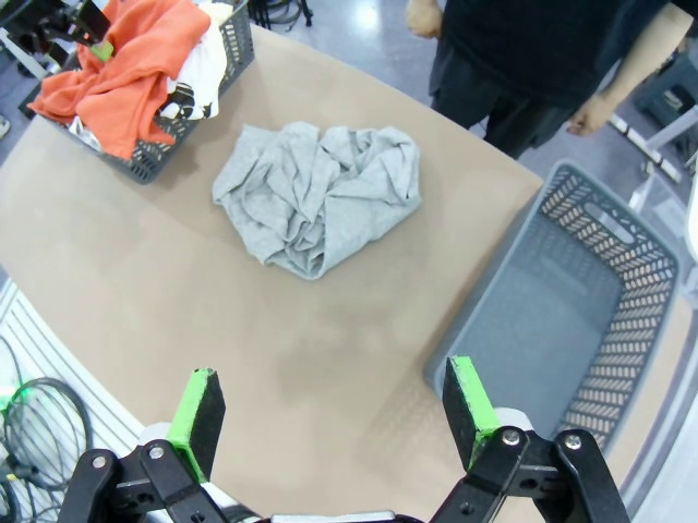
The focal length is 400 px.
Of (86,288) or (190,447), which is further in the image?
(86,288)

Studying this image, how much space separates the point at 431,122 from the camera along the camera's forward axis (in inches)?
21.18

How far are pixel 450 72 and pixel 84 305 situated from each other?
808 mm

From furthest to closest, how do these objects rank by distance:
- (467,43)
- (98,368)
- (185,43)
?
1. (467,43)
2. (98,368)
3. (185,43)

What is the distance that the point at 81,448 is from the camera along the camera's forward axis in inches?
22.46

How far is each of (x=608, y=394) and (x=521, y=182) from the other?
311 millimetres

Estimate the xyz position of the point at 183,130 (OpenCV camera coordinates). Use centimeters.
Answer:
(-23.7, -20.2, 51.4)

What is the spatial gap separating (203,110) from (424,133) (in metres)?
0.302

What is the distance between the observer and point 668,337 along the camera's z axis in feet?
1.560

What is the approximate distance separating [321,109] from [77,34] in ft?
1.148

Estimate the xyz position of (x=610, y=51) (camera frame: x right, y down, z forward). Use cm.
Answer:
(43.5, -36.5, 48.7)

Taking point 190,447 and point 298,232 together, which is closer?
point 190,447

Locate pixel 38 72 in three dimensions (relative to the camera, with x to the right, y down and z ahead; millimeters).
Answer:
(-1689, -1080, 1481)

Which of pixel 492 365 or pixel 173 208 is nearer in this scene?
pixel 492 365

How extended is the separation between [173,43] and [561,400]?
2.090ft

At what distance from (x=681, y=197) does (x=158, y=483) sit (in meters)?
2.255

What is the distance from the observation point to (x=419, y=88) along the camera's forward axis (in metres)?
1.536

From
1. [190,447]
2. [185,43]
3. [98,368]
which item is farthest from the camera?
[98,368]

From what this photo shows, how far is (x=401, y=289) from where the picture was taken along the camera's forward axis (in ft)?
1.609

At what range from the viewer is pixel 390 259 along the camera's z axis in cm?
49.7

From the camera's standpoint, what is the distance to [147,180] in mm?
515

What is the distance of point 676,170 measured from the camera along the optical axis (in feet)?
4.948

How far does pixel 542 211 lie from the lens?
502 mm
